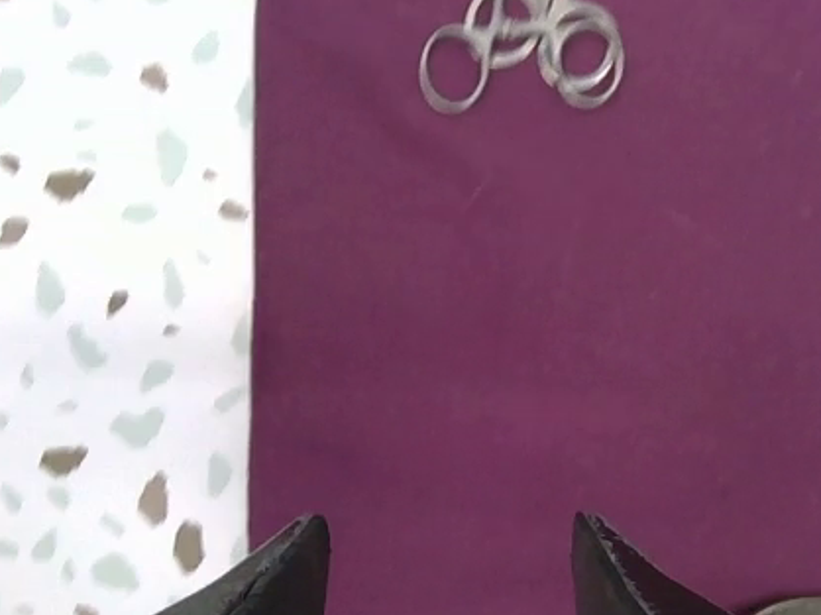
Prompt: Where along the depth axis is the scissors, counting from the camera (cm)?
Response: Looks like 26.9 centimetres.

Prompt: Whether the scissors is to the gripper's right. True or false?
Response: true

